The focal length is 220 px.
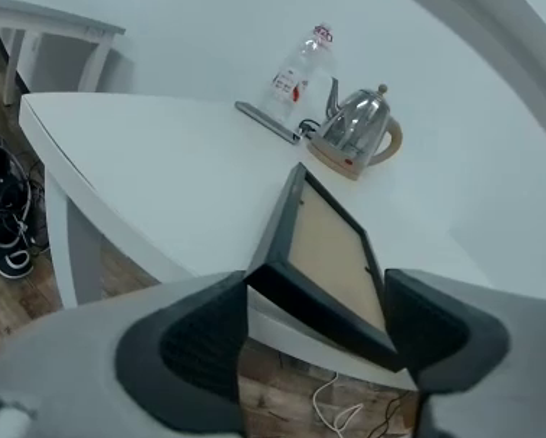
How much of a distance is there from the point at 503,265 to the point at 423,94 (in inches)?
32.48

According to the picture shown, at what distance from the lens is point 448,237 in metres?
0.56

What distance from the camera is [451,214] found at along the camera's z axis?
602 mm

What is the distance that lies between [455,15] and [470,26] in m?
0.06

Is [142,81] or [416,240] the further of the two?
[142,81]

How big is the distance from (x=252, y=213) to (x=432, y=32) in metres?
0.73

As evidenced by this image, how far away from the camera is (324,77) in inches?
20.76

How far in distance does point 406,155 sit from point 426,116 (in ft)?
0.46

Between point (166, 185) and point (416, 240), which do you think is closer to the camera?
point (166, 185)

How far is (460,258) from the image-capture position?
438 mm

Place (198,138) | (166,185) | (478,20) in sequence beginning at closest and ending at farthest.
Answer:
(166,185)
(198,138)
(478,20)

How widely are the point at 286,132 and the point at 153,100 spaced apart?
0.994ft

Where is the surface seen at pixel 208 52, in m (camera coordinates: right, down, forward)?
(-0.235, -0.515, 0.578)

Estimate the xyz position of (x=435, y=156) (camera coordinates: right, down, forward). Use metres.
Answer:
(0.503, -0.178, 0.537)

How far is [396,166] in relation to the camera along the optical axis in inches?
23.07

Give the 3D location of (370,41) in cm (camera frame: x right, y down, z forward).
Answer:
(26.0, -50.1, 44.1)

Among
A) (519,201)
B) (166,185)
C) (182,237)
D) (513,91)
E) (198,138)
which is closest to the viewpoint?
(182,237)

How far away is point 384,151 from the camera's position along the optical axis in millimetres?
509

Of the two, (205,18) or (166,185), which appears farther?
(205,18)

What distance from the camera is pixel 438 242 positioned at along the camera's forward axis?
0.45 metres

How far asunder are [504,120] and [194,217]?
0.89 meters

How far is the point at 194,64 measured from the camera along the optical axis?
60.7 centimetres

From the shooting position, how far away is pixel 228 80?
60.2 centimetres
